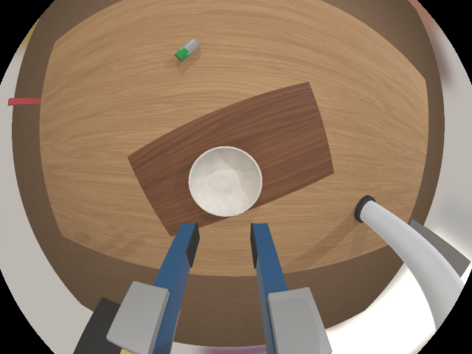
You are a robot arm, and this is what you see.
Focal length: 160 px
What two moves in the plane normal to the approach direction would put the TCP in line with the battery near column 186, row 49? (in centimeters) Left: 8.4 cm and up: 26.2 cm
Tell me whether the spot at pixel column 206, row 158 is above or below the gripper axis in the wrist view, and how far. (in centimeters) Up: 3.6 cm
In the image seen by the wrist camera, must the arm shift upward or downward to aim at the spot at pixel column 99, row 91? Up
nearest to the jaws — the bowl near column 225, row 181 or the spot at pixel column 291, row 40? The bowl near column 225, row 181
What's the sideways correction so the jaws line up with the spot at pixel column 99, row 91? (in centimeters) Left: 33.7 cm
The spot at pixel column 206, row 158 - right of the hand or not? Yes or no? No
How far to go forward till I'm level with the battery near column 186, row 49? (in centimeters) 17.6 cm
